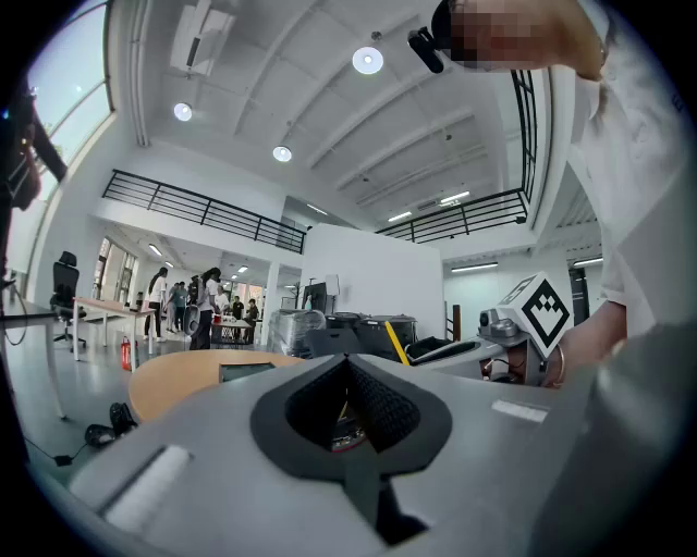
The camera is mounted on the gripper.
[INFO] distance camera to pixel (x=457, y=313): 9.6 feet.
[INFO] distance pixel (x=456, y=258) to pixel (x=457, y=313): 4.8 feet.
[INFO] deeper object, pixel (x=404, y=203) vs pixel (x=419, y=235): Pixel (x=404, y=203).
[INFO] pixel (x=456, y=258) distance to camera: 11.8 feet.
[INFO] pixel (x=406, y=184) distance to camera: 18.3 feet.
